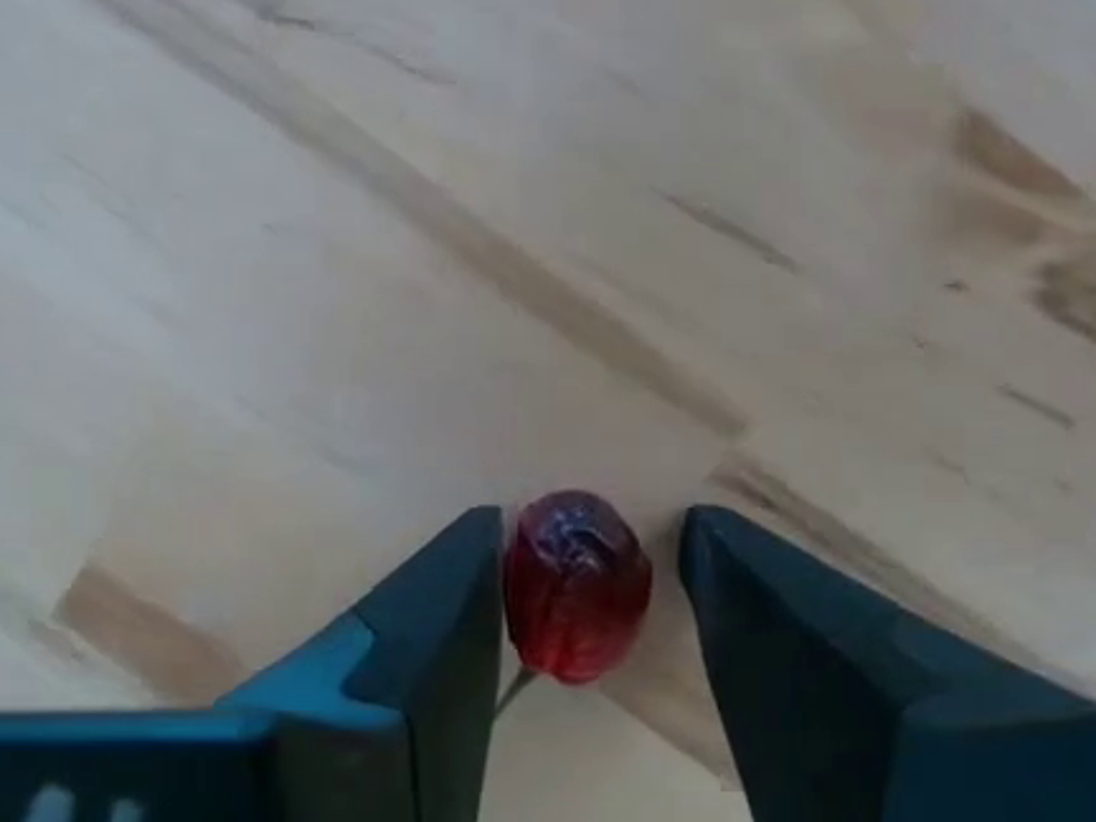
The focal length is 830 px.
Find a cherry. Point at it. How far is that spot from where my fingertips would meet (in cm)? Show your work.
Where the fingertips would meet: pixel (610, 541), depth ≈ 10.9 cm
Cherry: pixel (577, 584), depth ≈ 9.3 cm
Forward = object depth - fingertip depth = 9.3 - 10.9 = -1.6 cm
Right of the fingertips ≈ -0.5 cm
Down from the fingertips ≈ 0.2 cm
Straight-line distance = √(forward² + right² + down²) = √((-1.6)² + (-0.5)² + 0.2²) = 1.7 cm
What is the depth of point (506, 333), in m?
0.102
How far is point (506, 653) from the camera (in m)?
0.110
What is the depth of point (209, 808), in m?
0.036
